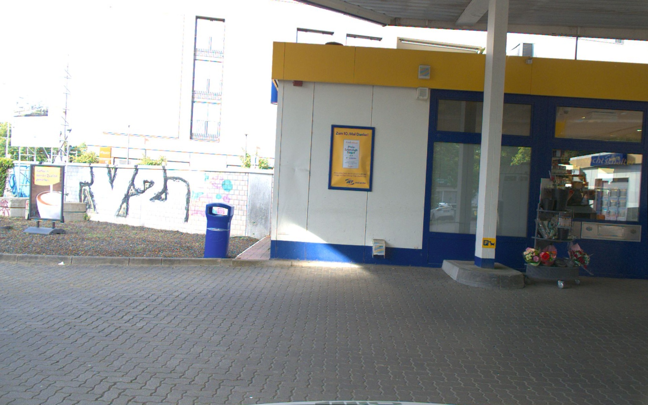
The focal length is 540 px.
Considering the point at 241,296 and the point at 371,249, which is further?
the point at 371,249

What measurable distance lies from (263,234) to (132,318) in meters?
8.19

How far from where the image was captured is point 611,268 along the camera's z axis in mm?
9303

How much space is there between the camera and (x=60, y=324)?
5686 millimetres

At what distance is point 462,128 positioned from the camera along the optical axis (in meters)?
9.38

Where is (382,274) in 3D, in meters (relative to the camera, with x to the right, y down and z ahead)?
(0.84, 1.13, 8.60)

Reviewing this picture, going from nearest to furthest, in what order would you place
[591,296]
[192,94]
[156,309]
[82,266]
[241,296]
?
[156,309] < [241,296] < [591,296] < [82,266] < [192,94]

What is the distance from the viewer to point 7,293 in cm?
717

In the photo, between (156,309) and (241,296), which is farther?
(241,296)

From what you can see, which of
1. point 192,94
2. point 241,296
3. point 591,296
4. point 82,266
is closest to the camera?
point 241,296

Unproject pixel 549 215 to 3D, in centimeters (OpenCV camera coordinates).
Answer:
(344, 25, 851)

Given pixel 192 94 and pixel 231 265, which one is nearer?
pixel 231 265

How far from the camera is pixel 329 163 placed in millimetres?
9232

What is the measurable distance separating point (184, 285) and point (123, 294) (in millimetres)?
823

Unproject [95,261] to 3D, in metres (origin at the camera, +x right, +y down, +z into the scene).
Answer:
(-3.97, 1.01, 9.26)

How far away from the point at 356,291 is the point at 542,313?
2.36m

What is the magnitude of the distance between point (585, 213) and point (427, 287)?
16.6 ft

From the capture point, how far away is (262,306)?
6483 mm

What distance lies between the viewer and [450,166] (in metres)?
9.35

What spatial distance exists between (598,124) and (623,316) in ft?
21.2

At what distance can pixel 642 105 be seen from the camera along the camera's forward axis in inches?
364

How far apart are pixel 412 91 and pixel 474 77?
1046mm

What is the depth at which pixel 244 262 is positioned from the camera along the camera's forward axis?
360 inches
